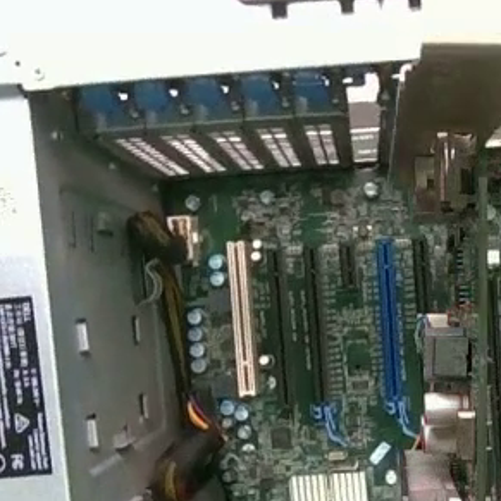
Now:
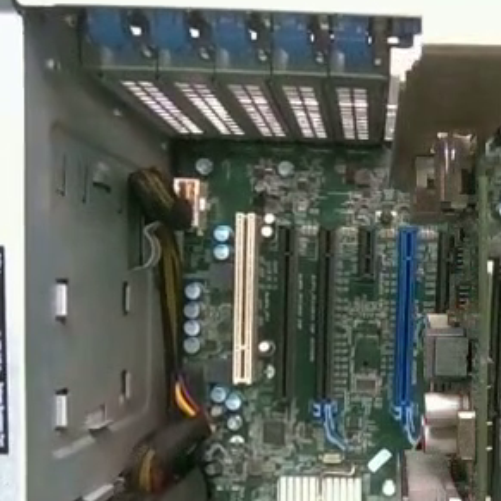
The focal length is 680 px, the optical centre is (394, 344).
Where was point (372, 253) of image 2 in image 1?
[353, 266]
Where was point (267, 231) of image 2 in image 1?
[256, 255]
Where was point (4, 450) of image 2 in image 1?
[48, 471]
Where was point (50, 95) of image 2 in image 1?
[57, 163]
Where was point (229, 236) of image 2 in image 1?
[223, 264]
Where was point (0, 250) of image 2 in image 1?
[29, 300]
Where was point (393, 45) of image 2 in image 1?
[348, 85]
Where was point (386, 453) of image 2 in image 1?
[385, 446]
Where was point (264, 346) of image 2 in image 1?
[264, 360]
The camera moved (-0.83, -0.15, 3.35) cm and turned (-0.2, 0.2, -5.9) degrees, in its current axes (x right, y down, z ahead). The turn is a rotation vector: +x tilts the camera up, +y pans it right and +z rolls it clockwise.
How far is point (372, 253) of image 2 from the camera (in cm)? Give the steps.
In image 1: (353, 266)
Lens distortion: small
Corrected for the turn = (353, 266) rotated by (0.2, -0.2, 5.9) degrees = (359, 260)
Parallax in x = 359 − 372 = -13 px
Pixels from centre = 359 − 394 = -35 px
Depth = (focal length × move right − pixels from centre × move ahead) ÷ parallax = (680 × (-0.83) − (-35) × 3.35) ÷ (-13) = (-564.4 − (-117.25)) ÷ (-13) = -447.15 ÷ (-13) = 34.4 cm
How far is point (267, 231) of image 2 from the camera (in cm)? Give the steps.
In image 1: (256, 255)
Lens distortion: small
Corrected for the turn = (256, 255) rotated by (0.2, -0.2, 5.9) degrees = (263, 239)
Parallax in y = 239 − 231 = 8 px, too small to triangulate
Estimated depth ≈ 34.0 cm
